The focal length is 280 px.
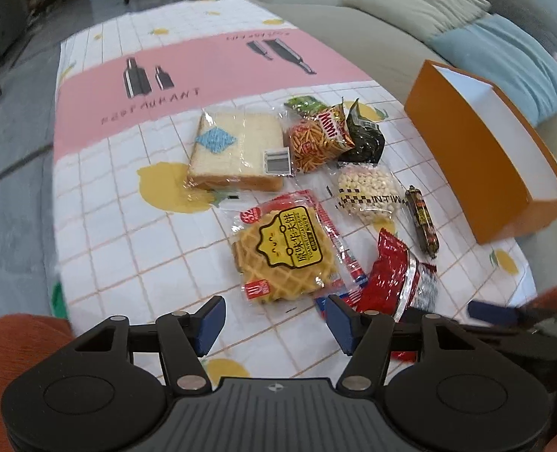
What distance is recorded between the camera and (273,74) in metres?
0.464

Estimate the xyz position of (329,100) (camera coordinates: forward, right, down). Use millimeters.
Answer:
(442, 87, -216)

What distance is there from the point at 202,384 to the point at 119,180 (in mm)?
317

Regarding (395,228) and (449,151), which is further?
(449,151)

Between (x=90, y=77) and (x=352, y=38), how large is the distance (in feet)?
2.186

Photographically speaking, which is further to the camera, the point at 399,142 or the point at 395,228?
the point at 399,142

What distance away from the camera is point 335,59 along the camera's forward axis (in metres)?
0.543

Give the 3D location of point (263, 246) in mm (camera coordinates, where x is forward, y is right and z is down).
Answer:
(253, -14, 19)

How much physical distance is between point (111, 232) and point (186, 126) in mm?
184

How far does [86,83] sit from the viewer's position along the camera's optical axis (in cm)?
41.2

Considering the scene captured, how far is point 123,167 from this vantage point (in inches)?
12.38

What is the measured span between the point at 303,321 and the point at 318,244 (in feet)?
0.243

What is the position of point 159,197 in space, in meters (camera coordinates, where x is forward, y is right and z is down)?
(0.298, -0.135, -0.034)

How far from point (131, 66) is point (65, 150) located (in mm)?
245

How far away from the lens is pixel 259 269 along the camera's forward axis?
24.6 centimetres

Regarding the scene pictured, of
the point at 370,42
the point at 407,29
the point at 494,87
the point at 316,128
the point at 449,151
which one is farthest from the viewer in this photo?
the point at 407,29

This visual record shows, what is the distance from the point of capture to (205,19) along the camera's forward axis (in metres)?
0.609

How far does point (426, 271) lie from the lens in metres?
0.267

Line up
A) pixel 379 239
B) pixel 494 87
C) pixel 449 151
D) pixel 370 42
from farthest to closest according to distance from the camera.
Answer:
pixel 370 42 → pixel 494 87 → pixel 449 151 → pixel 379 239

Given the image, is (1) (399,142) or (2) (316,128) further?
(1) (399,142)

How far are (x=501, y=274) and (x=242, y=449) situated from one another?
429mm

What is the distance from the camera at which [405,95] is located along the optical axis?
503 millimetres

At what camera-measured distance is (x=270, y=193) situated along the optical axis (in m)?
0.320
